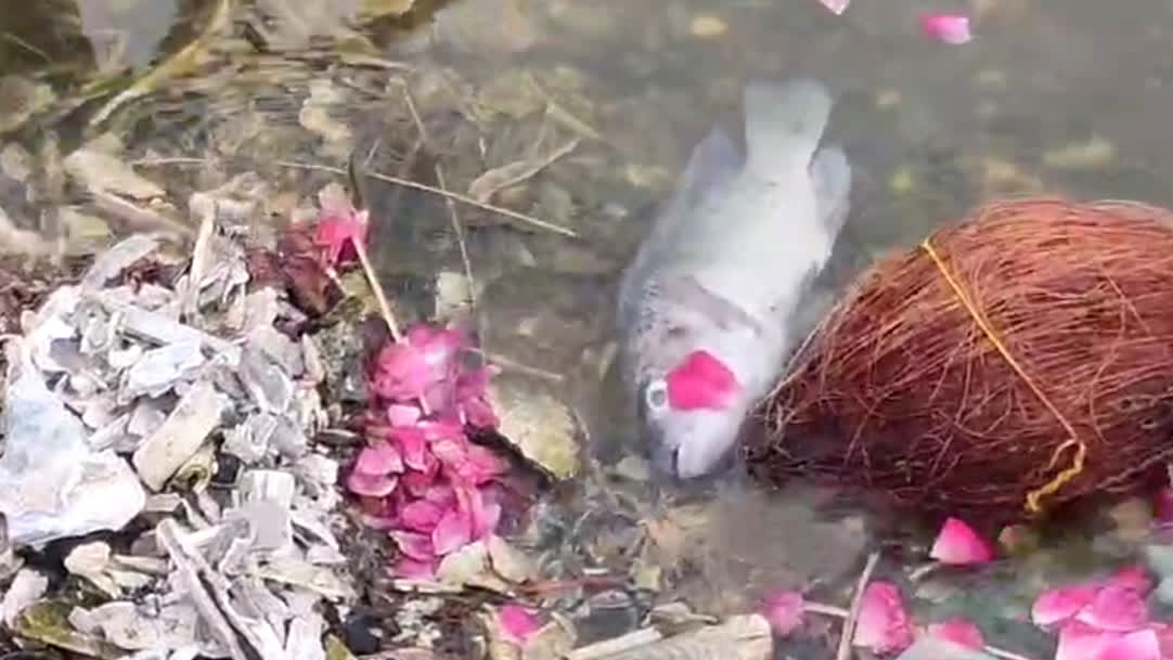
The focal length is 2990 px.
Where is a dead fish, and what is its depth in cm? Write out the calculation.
Position in the image: (729, 275)
Edges: (658, 466), (807, 79)
Apparent size = √((807 - 658)² + (466 - 79)²) = 415 px
True size ≈ 11.6 cm
Distance from the camera = focal length × true size / apparent size = 2990 × 11.6 / 415 = 83.6 cm
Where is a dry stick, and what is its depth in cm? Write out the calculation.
Position in the image: (437, 192)
Edges: (279, 160), (575, 233)
Apparent size = √((575 - 279)² + (233 - 160)²) = 305 px
True size ≈ 8.9 cm
Distance from the camera = focal length × true size / apparent size = 2990 × 8.9 / 305 = 87.2 cm
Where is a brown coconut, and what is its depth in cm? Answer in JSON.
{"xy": [1013, 363], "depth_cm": 77.3}
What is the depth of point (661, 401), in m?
0.82
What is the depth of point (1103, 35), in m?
0.90
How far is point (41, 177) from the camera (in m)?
0.88
